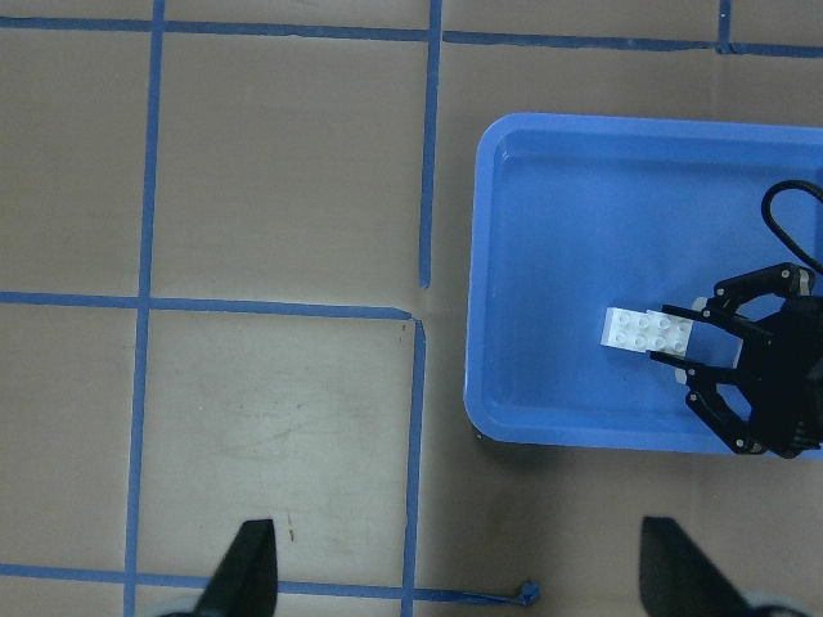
Estimate the left/right move needed to align the gripper with the blue tray near (630, 212). Answer in inches. Tell me briefly. Maybe 6.6 inches right.
Determine if the end effector, advanced 30 inches along its pointing direction, would still be short of the blue tray near (630, 212). Nope.
